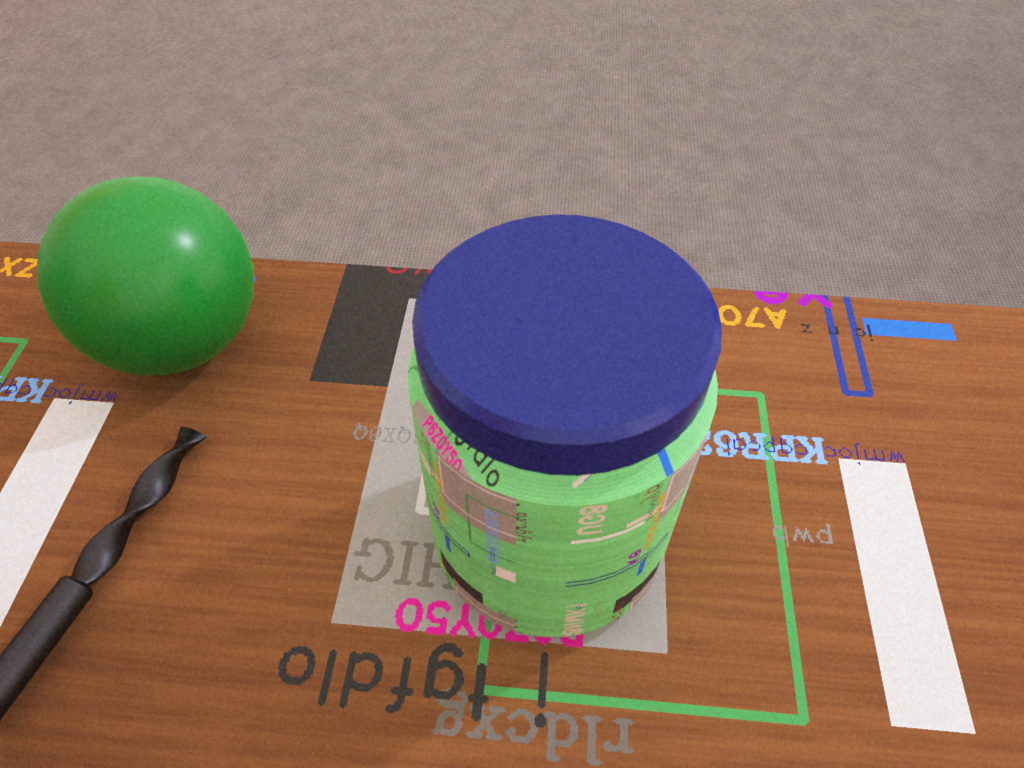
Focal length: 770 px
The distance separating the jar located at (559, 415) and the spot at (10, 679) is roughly 17.0cm.
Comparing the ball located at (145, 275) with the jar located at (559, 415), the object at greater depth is the ball.
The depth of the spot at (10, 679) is 20.5cm.
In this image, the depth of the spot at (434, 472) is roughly 17.5cm.
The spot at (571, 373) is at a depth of 15.1cm.
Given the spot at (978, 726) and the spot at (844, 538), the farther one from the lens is the spot at (844, 538).
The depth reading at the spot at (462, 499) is 17.0cm.
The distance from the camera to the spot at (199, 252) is 24.2cm.
